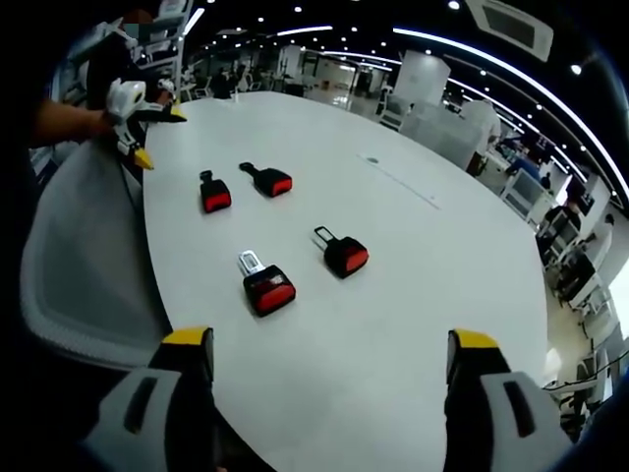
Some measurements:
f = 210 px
The point at (214,177) appears at a camera distance of 15in.
The point at (408,364) has a depth from the camera of 8in.
For the point at (493,203) versus the point at (333,217), closer to the camera is the point at (333,217).
The point at (288,286) is at a depth of 9in.
Of the point at (169,119) and the point at (386,182), the camera is closer to the point at (169,119).
